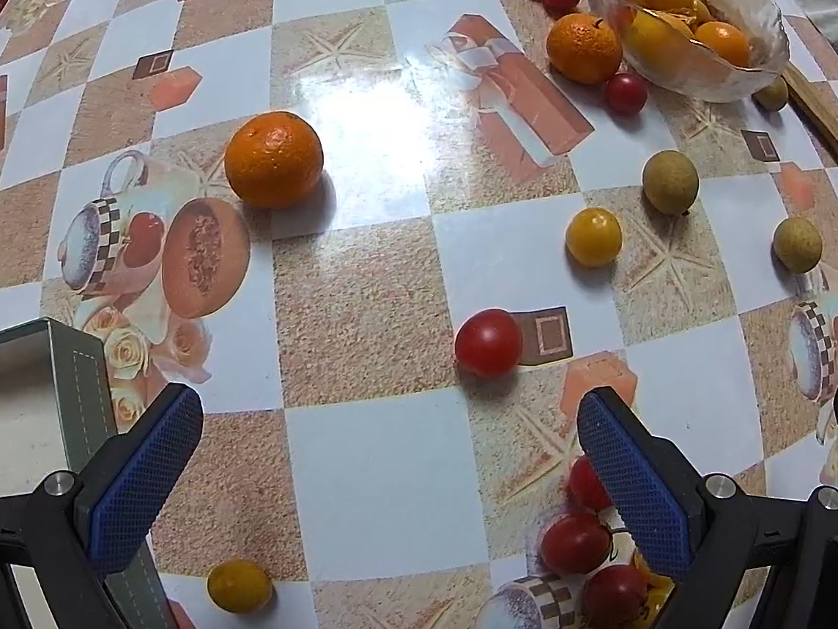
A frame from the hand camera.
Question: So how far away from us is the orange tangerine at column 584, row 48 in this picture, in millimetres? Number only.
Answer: 175

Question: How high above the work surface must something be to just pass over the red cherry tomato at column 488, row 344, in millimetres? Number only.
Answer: 18

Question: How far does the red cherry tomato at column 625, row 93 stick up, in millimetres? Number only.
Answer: 16

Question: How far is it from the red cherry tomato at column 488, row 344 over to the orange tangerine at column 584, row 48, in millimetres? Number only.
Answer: 140

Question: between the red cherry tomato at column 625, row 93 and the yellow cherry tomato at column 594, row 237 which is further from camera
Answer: red cherry tomato

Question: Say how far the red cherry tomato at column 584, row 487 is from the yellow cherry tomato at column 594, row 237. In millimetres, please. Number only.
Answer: 87

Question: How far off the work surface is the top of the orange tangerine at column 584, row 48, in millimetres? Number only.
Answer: 29

